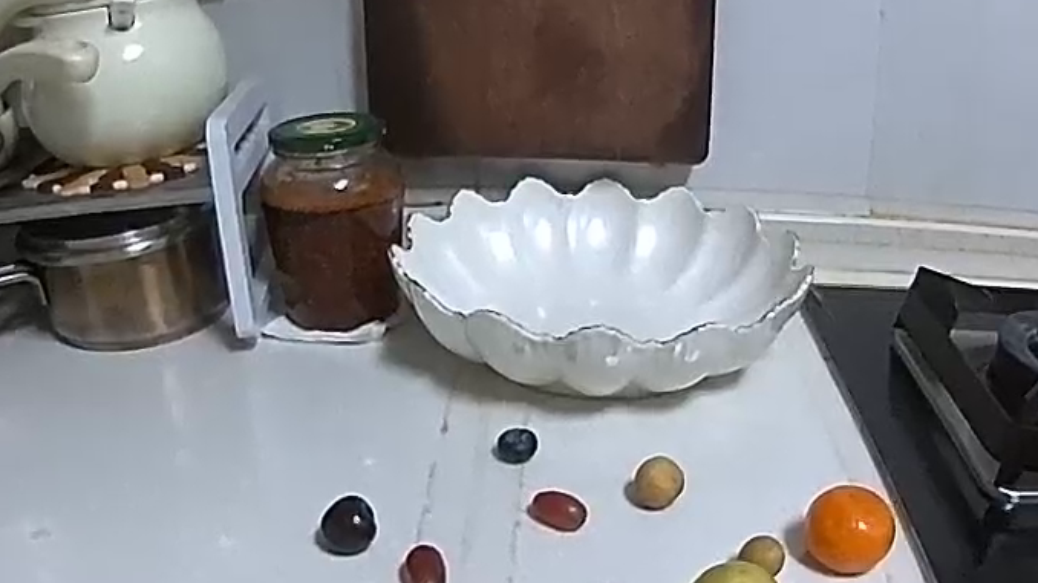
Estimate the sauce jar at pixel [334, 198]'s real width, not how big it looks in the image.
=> 9.4 cm.
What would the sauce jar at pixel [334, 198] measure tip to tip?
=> 15.5 cm.
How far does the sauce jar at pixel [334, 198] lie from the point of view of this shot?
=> 62.2 cm.
